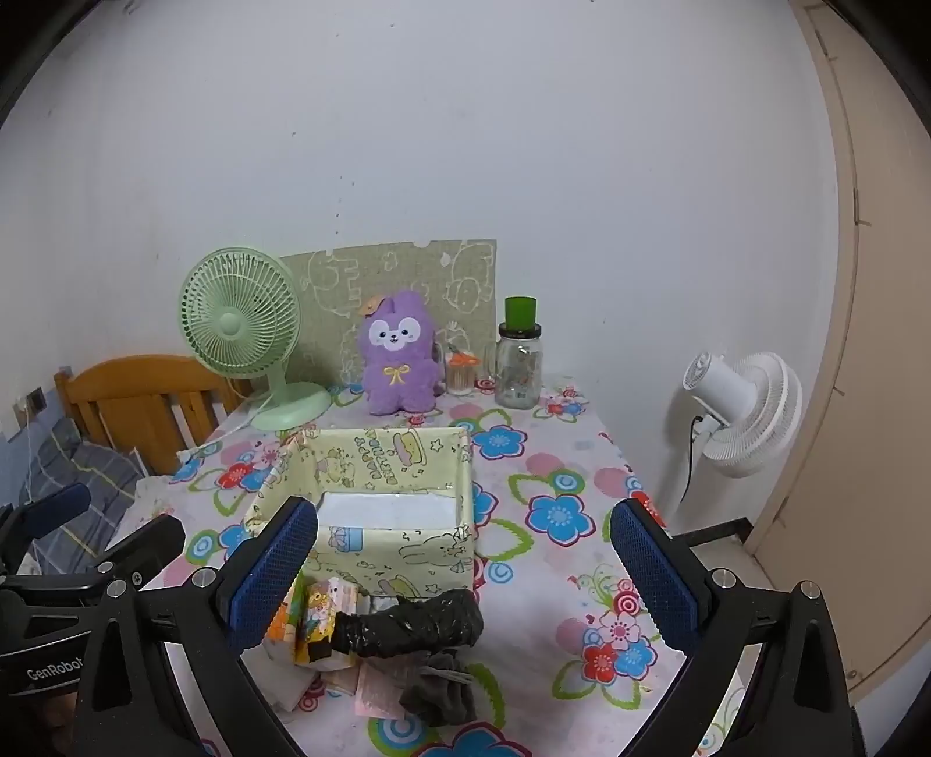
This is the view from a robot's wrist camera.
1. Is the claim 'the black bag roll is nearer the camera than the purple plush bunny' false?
No.
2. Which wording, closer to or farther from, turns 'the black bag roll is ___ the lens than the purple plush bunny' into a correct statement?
Closer to.
